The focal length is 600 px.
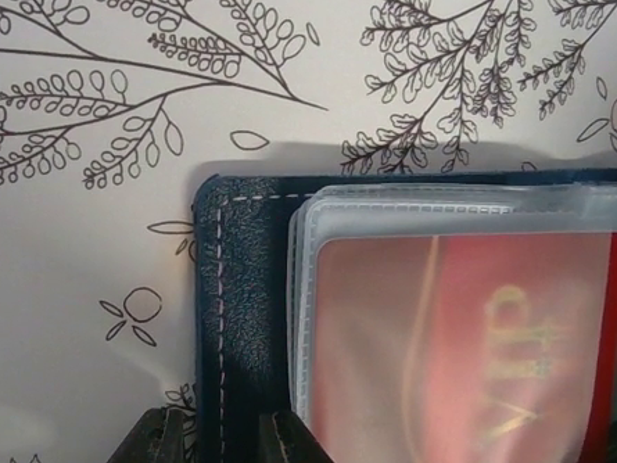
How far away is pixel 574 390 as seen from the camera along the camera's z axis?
11.5cm

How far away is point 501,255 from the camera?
104 millimetres

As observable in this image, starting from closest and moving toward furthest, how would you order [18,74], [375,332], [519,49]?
[18,74] < [375,332] < [519,49]

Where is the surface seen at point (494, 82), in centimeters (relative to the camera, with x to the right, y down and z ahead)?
(3.4, -2.8, 11.8)

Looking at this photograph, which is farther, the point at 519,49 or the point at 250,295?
the point at 519,49

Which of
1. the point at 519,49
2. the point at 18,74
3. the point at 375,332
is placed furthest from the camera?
the point at 519,49

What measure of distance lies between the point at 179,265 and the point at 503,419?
0.204 ft

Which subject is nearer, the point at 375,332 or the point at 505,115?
the point at 375,332

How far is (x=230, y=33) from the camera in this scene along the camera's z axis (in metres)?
0.09

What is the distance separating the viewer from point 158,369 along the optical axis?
3.67 inches

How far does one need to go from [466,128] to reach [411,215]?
29 mm

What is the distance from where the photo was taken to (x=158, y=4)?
85mm

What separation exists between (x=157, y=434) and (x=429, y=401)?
0.05m

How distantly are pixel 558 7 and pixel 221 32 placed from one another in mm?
70

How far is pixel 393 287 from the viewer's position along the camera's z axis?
97 millimetres

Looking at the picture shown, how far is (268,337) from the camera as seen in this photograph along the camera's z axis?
96 mm

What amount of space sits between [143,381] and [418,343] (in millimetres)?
44

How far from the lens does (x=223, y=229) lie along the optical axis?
3.62 inches

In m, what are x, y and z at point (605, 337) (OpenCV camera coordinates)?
(0.052, 0.019, 0.117)

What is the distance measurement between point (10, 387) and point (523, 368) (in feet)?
0.28

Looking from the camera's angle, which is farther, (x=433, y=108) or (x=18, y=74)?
(x=433, y=108)

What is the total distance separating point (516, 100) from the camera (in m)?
0.12

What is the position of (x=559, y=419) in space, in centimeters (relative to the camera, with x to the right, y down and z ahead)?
(4.3, 3.3, 11.4)
